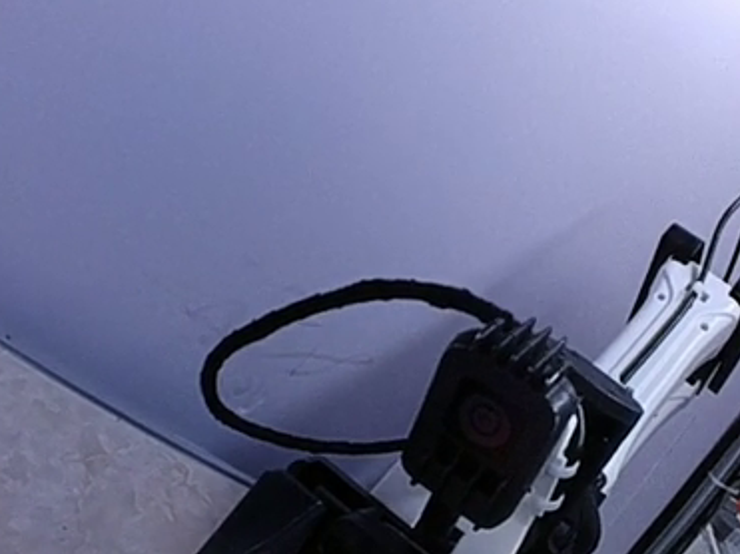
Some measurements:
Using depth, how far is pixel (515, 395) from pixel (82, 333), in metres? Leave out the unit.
0.667
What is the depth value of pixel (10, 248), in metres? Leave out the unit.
0.713
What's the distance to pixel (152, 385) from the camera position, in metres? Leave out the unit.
0.740
